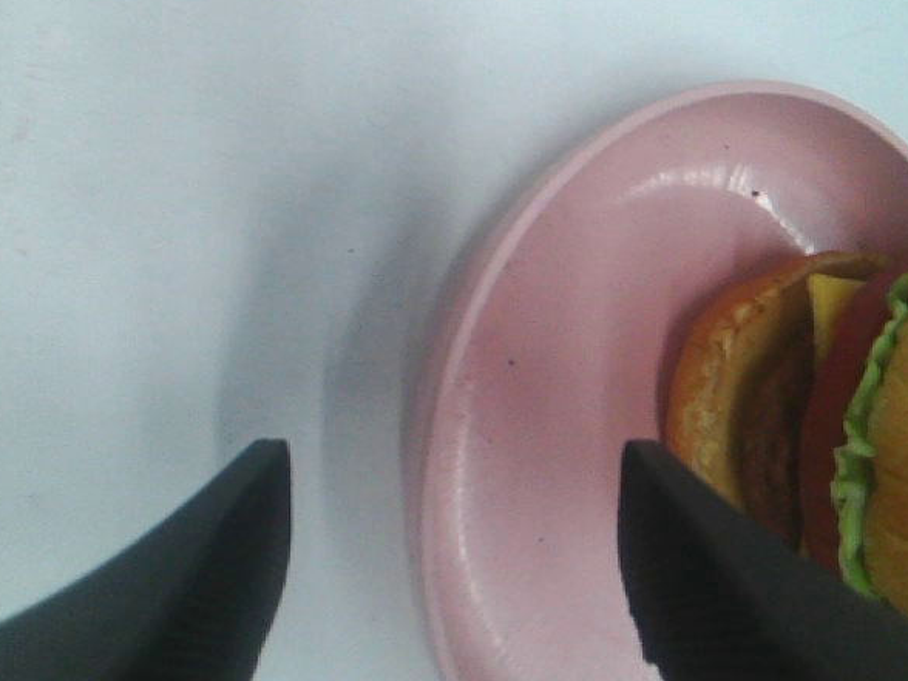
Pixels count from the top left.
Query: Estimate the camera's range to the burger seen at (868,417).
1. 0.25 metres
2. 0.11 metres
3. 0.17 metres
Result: 3.
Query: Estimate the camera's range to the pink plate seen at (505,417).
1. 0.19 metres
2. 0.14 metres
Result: 1.
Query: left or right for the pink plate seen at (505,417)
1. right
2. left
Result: 1.
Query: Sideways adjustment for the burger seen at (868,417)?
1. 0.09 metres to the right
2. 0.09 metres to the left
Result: 1.
